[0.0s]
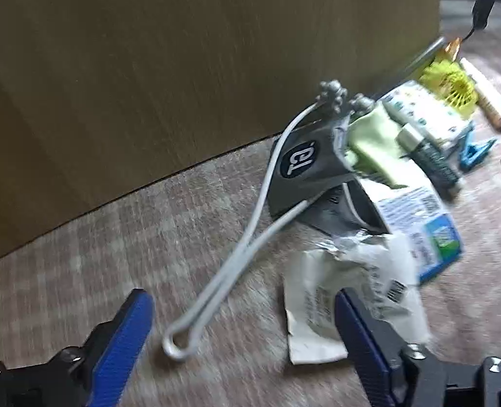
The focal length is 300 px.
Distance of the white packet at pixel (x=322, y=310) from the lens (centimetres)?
Around 18.0 centimetres

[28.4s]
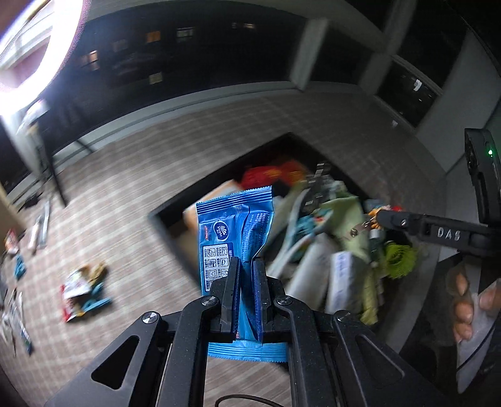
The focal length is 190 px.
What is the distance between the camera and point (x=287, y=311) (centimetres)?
Around 7.0 centimetres

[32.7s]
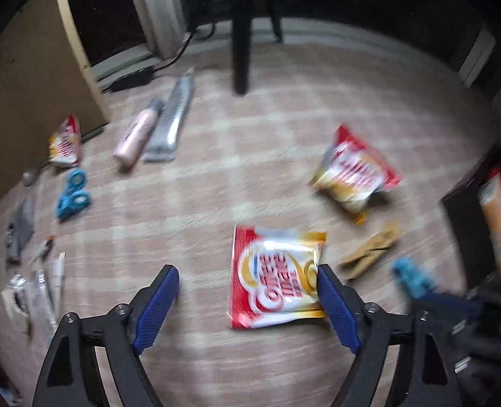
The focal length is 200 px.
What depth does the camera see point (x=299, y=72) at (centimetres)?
Around 20.2 centimetres

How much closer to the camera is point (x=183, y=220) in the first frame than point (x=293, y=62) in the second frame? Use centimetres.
30.4 centimetres

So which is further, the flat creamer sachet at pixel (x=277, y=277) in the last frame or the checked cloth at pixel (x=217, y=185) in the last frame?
The checked cloth

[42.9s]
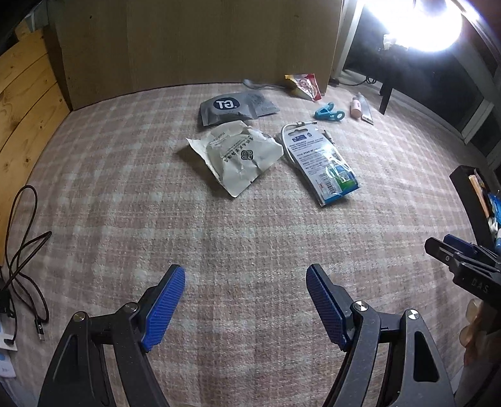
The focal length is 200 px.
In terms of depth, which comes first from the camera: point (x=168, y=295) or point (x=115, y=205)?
Point (x=168, y=295)

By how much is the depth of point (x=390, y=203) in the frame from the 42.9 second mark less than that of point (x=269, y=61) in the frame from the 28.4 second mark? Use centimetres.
27.9 centimetres

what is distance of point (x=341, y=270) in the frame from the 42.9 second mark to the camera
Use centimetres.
Around 16.3 centimetres

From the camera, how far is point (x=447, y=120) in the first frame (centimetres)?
Around 20.7 centimetres

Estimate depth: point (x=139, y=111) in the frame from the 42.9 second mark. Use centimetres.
Around 25.5 centimetres

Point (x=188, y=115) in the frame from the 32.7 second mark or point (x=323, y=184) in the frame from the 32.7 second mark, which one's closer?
Point (x=323, y=184) in the frame from the 32.7 second mark

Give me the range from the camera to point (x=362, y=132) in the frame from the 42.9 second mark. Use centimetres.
Around 27.9 centimetres

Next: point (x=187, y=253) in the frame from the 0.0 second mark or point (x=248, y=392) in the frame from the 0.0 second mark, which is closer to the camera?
Point (x=248, y=392) in the frame from the 0.0 second mark

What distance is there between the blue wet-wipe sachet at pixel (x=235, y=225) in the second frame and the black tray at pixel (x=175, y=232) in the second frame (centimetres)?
Around 15.7 centimetres

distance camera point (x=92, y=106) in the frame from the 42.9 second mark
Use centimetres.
Around 26.9 centimetres

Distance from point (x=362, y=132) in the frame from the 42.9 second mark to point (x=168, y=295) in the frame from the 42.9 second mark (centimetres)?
Around 34.5 centimetres

